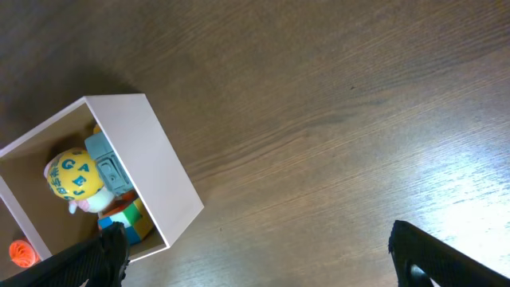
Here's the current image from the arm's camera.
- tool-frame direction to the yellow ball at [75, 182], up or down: down
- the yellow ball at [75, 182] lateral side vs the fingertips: left
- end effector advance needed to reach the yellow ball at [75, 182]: 19.6 cm
